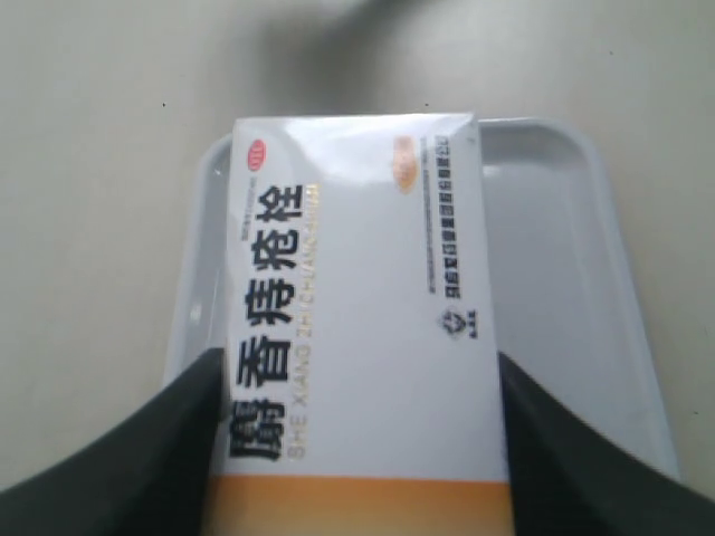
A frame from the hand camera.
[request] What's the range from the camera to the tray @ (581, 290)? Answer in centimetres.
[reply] Approx. 24 cm.
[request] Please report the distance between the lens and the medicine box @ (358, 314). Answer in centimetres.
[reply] Approx. 10 cm.
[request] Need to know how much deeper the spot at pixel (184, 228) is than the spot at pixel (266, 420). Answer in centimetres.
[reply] Approx. 17 cm.
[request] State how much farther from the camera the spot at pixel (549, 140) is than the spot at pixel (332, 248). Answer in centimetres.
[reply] Approx. 16 cm.
